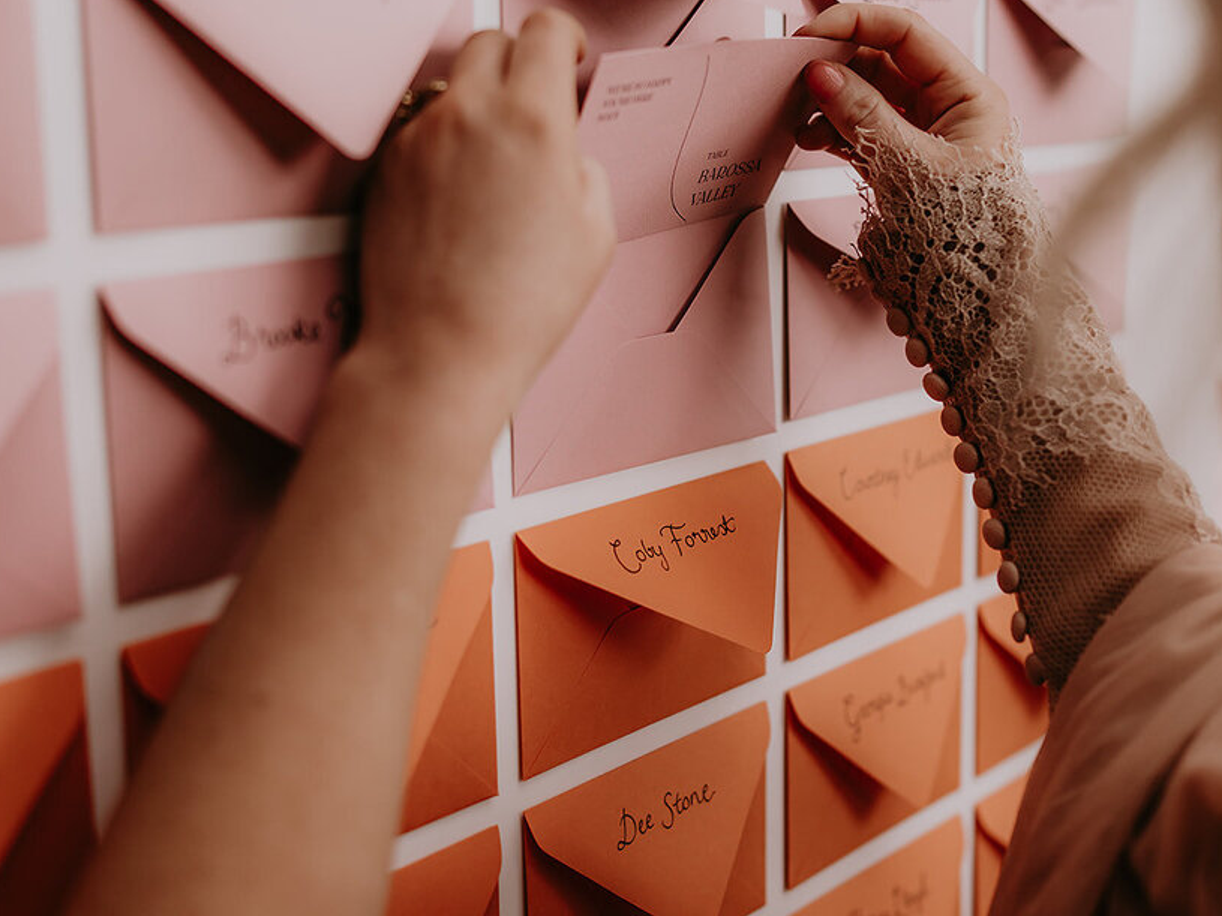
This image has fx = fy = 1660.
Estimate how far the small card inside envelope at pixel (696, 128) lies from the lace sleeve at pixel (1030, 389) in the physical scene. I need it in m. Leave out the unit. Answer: 0.177
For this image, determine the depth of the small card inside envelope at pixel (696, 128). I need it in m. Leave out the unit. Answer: 0.640
